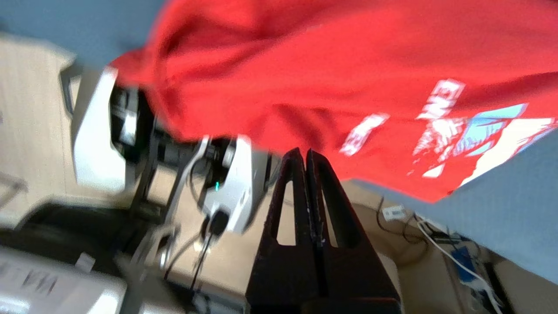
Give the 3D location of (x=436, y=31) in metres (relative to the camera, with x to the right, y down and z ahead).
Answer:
(0.089, -0.072, 0.156)

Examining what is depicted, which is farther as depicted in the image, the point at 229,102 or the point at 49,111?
the point at 49,111

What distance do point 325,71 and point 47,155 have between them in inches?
59.42

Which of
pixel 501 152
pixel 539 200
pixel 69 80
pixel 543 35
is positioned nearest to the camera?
pixel 543 35

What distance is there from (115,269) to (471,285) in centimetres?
116.5

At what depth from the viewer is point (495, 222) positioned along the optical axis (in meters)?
0.317

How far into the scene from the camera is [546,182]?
262 mm

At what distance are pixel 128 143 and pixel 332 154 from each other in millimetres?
753

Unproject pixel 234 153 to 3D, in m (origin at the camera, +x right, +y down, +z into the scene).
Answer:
(-0.126, -0.015, 0.793)

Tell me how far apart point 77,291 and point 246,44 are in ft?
1.111

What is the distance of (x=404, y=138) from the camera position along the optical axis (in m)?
0.208

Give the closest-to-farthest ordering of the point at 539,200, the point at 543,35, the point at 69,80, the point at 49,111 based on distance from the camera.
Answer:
the point at 543,35
the point at 539,200
the point at 69,80
the point at 49,111

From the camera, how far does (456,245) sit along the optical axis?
3.580ft

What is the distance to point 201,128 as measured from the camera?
0.749 ft

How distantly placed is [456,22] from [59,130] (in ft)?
4.652

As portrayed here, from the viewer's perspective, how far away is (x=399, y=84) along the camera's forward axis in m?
0.168

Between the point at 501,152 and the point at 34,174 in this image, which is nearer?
the point at 501,152

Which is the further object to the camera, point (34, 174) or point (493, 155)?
point (34, 174)

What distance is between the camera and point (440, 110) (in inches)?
6.92

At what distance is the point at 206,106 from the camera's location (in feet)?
0.690

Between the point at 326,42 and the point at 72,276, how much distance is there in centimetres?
38.1

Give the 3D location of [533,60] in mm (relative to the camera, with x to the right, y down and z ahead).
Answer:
(142, -54, 153)

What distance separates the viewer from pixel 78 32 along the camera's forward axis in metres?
0.227
